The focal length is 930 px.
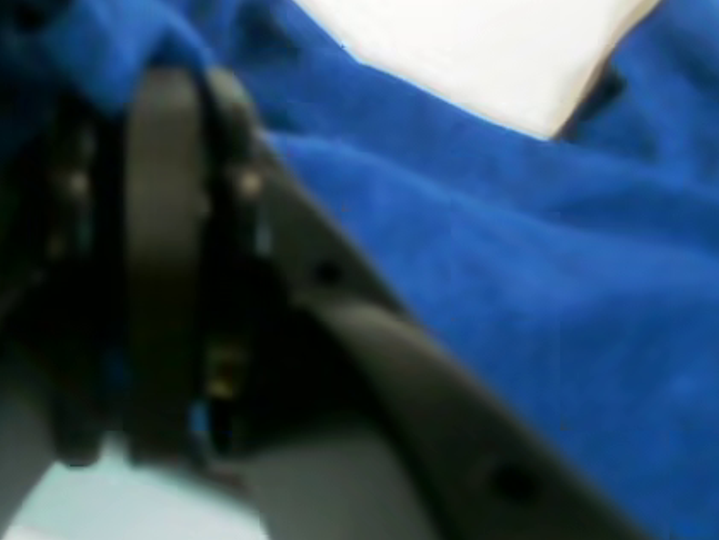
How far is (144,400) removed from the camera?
0.327 feet

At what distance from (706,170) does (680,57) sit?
4.0cm

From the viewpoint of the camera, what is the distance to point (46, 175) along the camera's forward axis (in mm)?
95

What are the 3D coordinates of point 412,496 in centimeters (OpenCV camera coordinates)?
(0.3, 1.5, 6.8)

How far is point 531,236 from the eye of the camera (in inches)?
9.34

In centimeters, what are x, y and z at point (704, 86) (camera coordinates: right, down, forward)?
(10.2, -5.8, 31.2)

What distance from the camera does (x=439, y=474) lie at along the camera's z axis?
0.223 feet

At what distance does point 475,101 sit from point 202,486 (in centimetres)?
13.4

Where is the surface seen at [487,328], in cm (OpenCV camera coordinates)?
(2.6, 1.2, 22.1)

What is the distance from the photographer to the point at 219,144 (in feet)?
0.34

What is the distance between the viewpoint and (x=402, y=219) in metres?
0.21

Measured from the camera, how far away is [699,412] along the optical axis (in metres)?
0.25

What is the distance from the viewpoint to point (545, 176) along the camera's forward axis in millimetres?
248

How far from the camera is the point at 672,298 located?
9.78 inches
